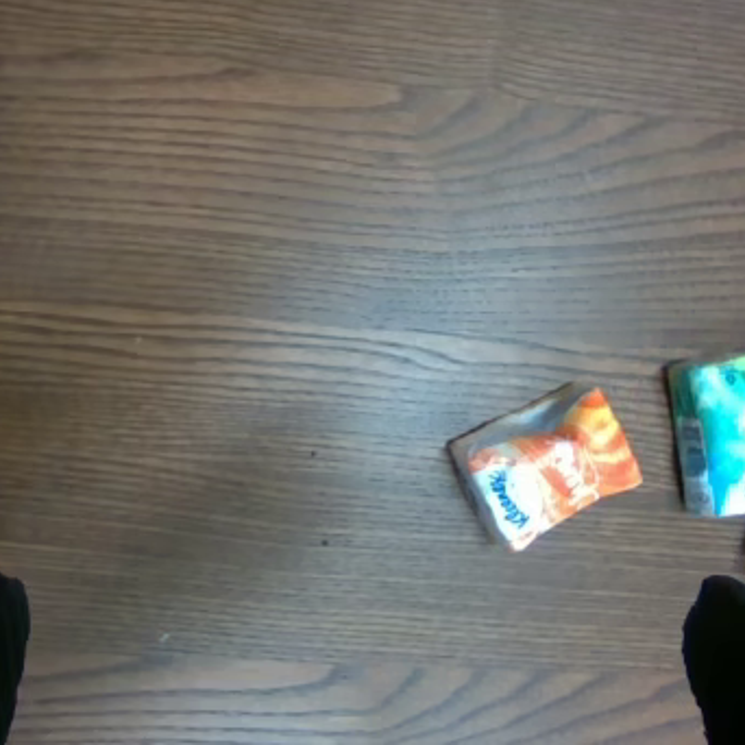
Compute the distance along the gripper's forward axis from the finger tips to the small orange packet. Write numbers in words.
Nineteen centimetres
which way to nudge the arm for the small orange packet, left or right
Right
